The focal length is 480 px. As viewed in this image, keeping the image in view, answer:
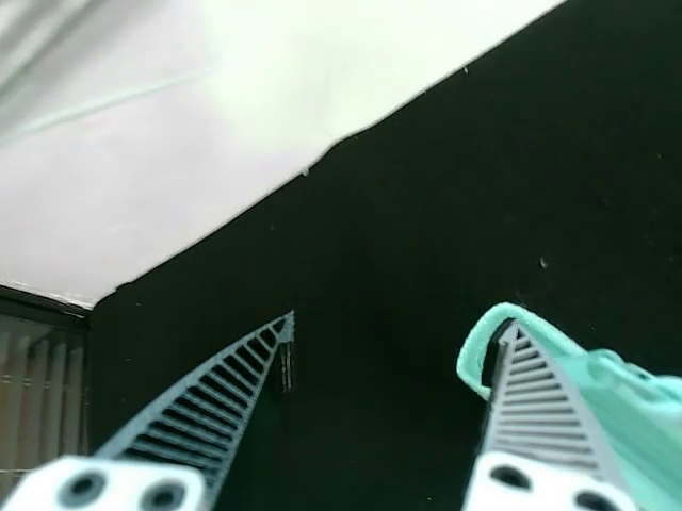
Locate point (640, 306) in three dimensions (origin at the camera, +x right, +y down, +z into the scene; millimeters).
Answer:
(187, 34, 292)

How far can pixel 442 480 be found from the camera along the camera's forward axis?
317 mm

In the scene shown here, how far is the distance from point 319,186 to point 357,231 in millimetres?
59

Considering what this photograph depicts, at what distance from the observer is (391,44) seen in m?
0.388

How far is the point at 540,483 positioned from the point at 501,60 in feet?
1.209

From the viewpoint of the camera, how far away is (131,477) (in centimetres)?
7.5

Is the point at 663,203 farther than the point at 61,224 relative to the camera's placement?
No

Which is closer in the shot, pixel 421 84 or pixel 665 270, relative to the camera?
pixel 665 270

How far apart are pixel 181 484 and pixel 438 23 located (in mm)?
391

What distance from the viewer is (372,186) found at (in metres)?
0.401

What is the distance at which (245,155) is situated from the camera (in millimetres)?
449

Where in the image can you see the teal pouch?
(628, 393)

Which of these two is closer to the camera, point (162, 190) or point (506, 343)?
point (506, 343)

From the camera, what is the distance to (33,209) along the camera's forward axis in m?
0.439

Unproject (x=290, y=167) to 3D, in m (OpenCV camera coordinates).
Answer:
(-0.037, -0.077, 0.456)

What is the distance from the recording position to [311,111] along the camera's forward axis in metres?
0.425

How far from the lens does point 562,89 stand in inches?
13.78

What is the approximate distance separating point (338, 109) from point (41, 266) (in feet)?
1.156
